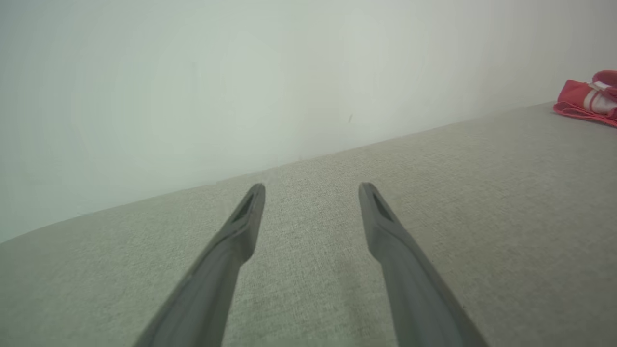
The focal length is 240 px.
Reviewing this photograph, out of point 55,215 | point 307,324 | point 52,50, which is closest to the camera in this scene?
point 307,324

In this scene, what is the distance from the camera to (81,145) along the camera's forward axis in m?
0.39

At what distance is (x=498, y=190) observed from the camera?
0.20 m

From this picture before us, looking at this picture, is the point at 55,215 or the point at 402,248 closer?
the point at 402,248

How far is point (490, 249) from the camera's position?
0.485 feet

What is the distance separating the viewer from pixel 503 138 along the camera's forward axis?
28.3cm

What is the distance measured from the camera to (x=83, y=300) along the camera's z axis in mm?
162

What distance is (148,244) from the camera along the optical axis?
0.683ft

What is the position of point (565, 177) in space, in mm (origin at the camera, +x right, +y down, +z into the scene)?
(227, -7, 197)

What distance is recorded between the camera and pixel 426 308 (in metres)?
0.06

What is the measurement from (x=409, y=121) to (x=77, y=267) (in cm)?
60.0

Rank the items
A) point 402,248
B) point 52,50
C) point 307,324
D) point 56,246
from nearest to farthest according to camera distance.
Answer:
point 402,248 < point 307,324 < point 56,246 < point 52,50

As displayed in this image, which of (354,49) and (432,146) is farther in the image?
(354,49)

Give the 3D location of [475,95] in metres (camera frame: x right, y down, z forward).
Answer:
(0.405, -0.219, 0.561)

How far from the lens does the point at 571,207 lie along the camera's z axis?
167 mm

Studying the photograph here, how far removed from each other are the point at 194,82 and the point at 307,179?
0.28 meters

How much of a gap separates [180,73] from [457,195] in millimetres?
430

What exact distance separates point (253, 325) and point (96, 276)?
0.15 meters

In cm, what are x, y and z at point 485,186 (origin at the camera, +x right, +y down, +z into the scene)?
(15.6, 0.1, 20.4)

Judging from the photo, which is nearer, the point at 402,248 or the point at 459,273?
the point at 402,248

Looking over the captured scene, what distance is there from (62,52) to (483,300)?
0.57m

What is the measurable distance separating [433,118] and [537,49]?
325mm

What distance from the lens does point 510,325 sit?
0.11m
